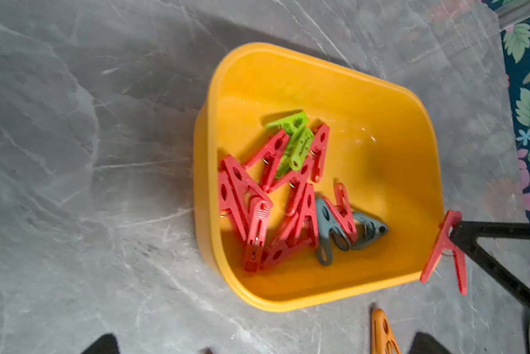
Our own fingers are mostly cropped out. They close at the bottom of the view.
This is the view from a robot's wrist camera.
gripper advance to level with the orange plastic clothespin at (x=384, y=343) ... 13.4 centimetres
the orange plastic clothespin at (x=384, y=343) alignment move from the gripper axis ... right by 11.3 centimetres, down by 18.4 centimetres
